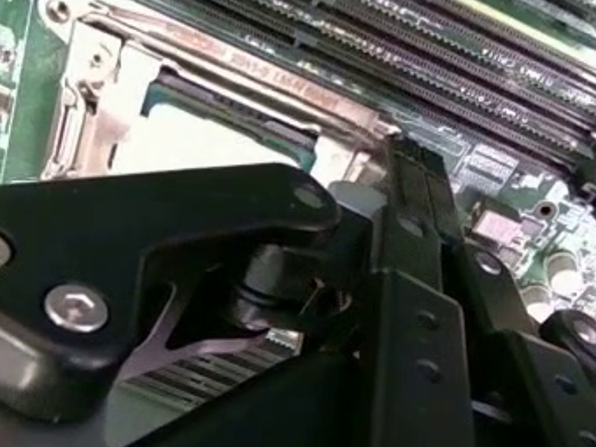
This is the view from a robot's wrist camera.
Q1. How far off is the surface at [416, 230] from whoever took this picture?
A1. 126 millimeters

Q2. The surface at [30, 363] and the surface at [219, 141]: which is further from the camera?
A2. the surface at [219, 141]

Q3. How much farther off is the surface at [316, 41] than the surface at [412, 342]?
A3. 67 millimeters

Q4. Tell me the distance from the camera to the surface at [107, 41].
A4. 161 millimeters

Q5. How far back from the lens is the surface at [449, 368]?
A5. 85 millimeters

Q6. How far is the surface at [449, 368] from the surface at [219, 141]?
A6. 98 millimeters

